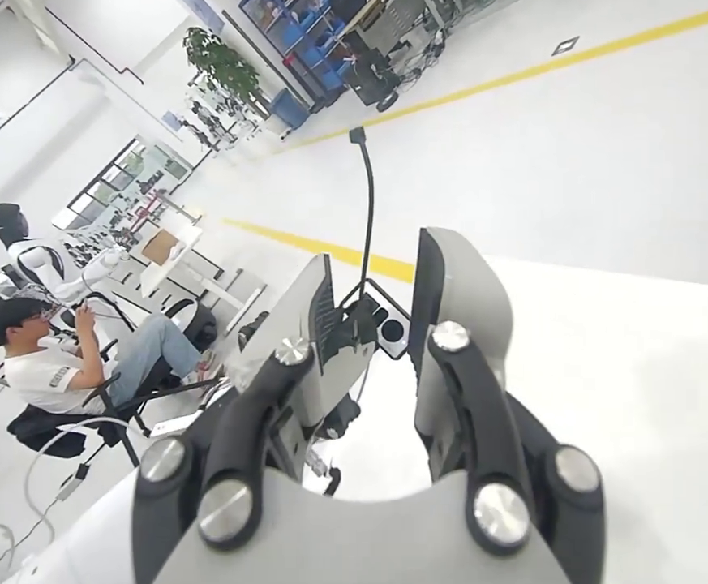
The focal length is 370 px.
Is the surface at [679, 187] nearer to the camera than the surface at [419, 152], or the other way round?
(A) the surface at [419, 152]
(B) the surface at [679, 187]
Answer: (B)
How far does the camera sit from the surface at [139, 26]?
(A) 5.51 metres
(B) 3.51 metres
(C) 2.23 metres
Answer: (A)
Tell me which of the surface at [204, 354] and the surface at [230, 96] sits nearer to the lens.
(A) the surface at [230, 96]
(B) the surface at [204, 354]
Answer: (B)
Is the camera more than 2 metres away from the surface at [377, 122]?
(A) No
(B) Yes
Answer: (B)
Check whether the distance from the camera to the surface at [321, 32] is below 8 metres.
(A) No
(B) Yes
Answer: (B)
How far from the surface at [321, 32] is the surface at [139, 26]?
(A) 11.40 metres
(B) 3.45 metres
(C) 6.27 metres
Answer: (B)
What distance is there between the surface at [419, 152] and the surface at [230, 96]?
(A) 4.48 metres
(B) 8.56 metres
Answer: (A)
